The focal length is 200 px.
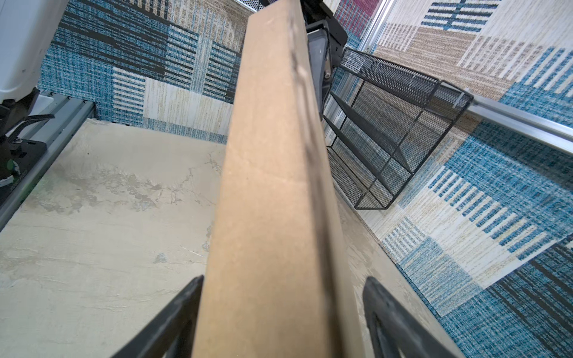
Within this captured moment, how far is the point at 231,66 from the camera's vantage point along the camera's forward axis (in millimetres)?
608

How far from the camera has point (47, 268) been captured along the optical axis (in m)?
0.24

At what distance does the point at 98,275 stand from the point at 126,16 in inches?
20.99

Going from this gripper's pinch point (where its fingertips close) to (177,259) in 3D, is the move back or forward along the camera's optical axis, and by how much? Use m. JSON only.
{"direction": "forward", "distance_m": 0.219}

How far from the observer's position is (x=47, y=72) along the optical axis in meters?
0.48

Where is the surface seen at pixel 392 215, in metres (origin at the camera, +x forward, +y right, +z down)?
(0.584, 0.317, 0.107)

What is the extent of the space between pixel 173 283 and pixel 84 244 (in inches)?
5.17

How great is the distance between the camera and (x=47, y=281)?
23.5 cm

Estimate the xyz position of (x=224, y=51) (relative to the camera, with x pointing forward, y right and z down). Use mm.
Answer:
(580, -168, -337)

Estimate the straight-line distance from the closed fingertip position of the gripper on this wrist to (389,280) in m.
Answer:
0.49

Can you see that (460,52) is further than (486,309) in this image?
Yes

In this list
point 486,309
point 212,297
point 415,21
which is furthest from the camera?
point 415,21

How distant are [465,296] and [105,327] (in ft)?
2.08

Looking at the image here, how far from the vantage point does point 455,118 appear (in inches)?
16.94

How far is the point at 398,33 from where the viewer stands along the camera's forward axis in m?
0.62

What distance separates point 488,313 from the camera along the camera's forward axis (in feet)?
1.32

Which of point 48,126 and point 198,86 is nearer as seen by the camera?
point 48,126

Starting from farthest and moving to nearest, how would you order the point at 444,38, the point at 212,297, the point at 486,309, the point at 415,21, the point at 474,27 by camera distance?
the point at 415,21 → the point at 444,38 → the point at 474,27 → the point at 486,309 → the point at 212,297

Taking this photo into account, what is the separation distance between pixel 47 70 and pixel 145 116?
0.20 m

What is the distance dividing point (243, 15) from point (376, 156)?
53.9 cm

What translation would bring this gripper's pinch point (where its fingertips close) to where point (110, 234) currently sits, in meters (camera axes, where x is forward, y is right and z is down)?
(0.208, -0.259, 0.031)

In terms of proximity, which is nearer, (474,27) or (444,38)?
(474,27)

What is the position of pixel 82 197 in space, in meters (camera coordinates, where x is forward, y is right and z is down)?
(0.328, -0.326, 0.033)

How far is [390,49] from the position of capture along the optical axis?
2.088ft

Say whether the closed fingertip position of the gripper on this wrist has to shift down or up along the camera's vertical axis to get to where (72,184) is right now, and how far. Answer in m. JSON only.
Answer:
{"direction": "up", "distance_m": 0.038}

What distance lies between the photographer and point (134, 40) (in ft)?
1.64

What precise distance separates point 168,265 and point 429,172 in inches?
23.88
